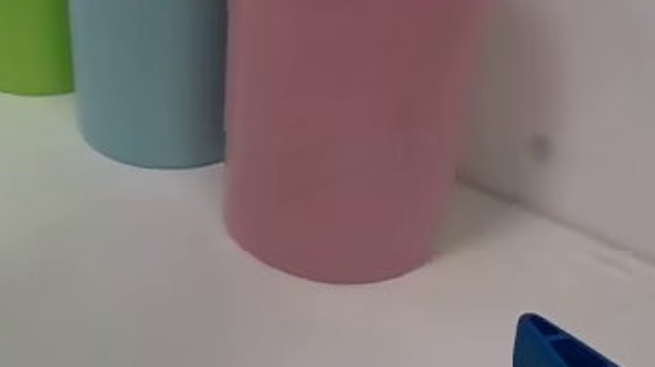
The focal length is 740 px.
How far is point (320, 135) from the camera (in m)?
0.408
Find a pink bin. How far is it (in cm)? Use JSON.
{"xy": [354, 32], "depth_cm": 37.2}
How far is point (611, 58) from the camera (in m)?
0.465
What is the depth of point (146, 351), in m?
0.401
